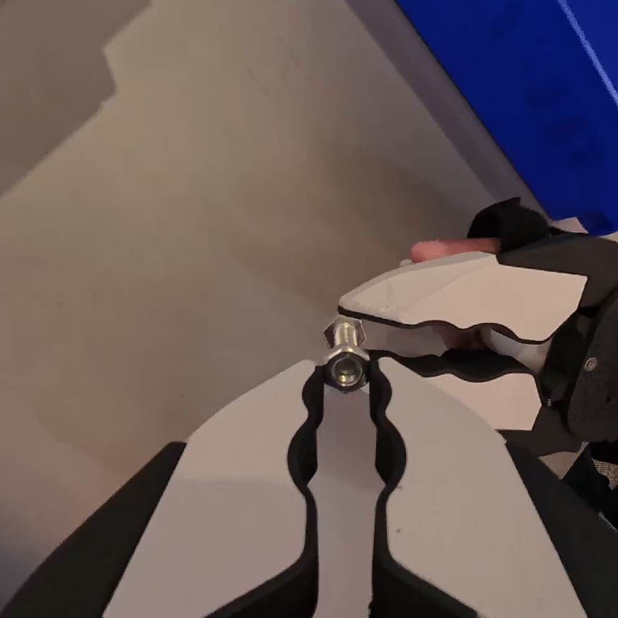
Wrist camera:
(1) How far is the spot at (496, 240) from the grey table at (96, 264)?
Solution: Approximately 21.7 cm.
(2) Is the grey table at (96, 264) at a shallower depth than the small hex nut at (345, 375)? (Y/N)
Solution: N.
(3) What depth does the camera see the spot at (187, 11) at?
Solution: I'd estimate 31.6 cm.
(4) How much distance separates the camera from the spot at (613, 310)?
Solution: It's about 17.5 cm away.
(5) Between the spot at (82, 45) and the small hex nut at (345, 375), what's the distance?
Solution: About 25.7 cm, straight-line.
(6) The spot at (471, 157) and the spot at (125, 539): which of them is farther from the lens?
Solution: The spot at (471, 157) lies farther out.
